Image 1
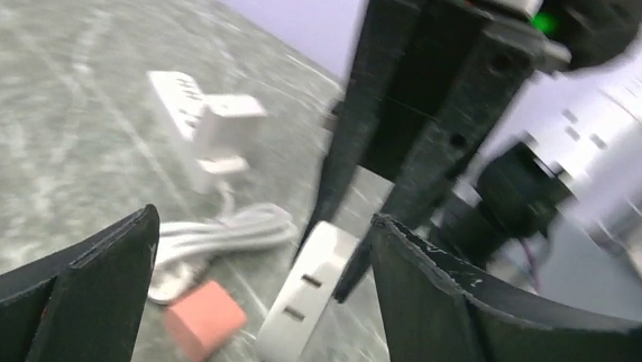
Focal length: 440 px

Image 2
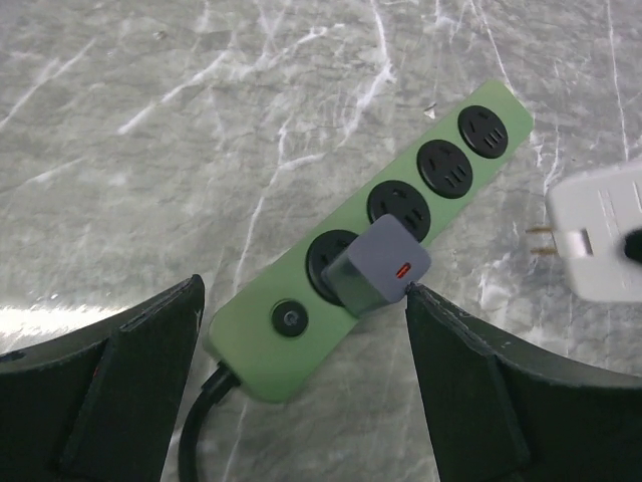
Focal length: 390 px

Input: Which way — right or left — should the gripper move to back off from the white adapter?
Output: Left
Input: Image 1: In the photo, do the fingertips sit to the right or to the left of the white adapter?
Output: Right
